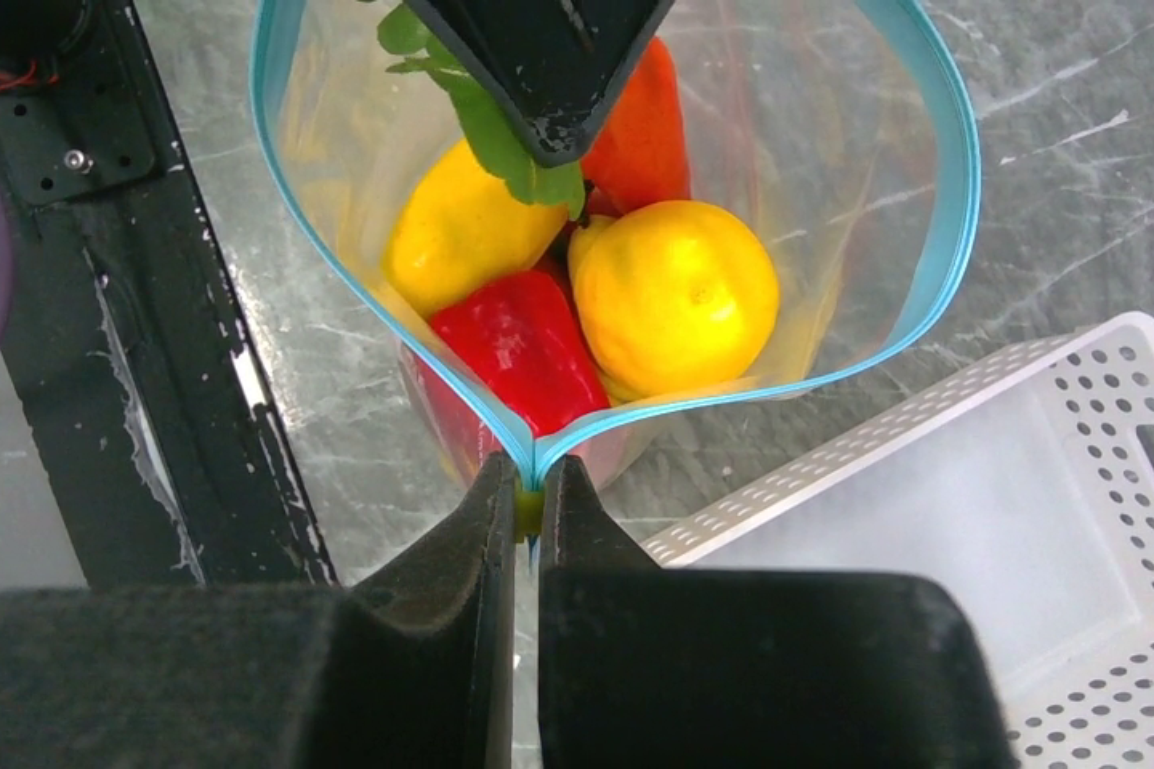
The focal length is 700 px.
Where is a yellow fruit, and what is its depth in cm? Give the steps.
Location: (672, 273)
Edges: (583, 328), (771, 265)
Size in the image = sqrt((771 - 583)**2 + (328 - 265)**2) = 198 px
Physical size ~ 7.0 cm
Depth = focal length * physical size / size in the image = 700 * 7.0 / 198 = 24.7 cm
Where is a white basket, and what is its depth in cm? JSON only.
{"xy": [988, 492], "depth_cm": 41.2}
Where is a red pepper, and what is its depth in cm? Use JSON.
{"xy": [633, 164], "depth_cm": 25.1}
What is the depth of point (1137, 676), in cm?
38.6
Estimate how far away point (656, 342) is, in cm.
24.2
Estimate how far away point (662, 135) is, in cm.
25.0
